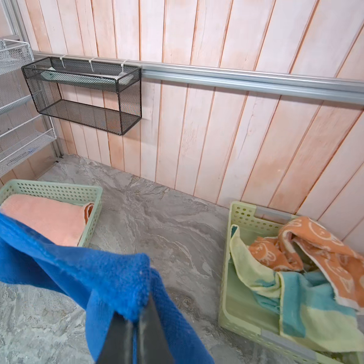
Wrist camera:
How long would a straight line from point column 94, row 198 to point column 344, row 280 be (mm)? It's about 615 mm.
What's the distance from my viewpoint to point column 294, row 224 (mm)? Looks like 561 mm.
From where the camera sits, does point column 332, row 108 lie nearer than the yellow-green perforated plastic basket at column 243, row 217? yep
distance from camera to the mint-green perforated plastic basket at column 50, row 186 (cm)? Close to 59.6 cm.
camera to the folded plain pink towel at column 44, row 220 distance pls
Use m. Approximately 0.550 m.
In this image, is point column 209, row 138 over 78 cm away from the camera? nope
